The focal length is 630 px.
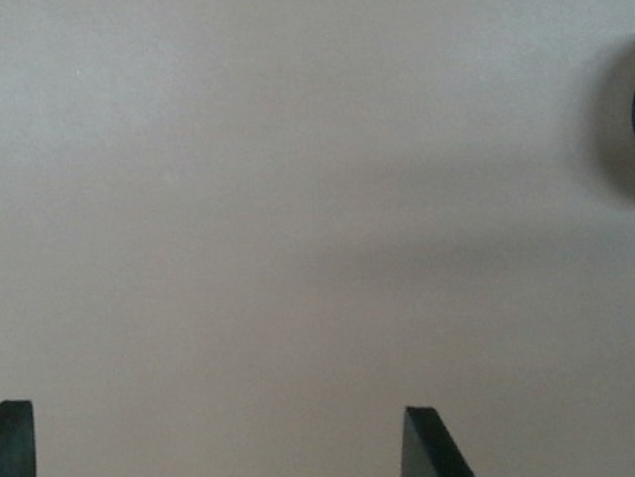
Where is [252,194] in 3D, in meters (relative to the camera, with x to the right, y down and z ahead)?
(-0.066, -0.044, 0.624)

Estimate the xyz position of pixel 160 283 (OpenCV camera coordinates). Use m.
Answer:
(-0.160, 0.046, 0.630)

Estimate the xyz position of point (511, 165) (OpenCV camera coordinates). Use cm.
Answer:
(19.4, -7.4, 64.8)

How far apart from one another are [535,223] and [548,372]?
161 millimetres

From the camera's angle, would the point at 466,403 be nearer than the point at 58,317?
No

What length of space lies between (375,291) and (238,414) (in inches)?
7.62

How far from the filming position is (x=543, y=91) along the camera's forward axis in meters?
0.638

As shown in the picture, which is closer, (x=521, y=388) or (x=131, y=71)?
(x=131, y=71)

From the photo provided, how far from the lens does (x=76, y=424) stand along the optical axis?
647mm

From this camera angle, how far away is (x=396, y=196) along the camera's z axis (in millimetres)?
641

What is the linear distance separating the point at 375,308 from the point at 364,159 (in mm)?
154

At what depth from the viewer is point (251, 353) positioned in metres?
0.653

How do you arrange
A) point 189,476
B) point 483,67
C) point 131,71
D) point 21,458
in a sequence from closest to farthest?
point 21,458, point 131,71, point 483,67, point 189,476

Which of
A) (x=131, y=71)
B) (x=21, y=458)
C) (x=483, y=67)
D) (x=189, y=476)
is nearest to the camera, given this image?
(x=21, y=458)

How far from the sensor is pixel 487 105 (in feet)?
2.082

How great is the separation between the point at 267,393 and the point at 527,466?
0.293m

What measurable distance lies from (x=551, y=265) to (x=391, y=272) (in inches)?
6.55

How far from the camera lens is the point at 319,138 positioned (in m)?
0.622

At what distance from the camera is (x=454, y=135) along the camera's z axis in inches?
25.05

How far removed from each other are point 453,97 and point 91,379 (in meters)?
0.467

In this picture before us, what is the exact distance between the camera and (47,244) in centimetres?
61.0

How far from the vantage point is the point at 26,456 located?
149mm
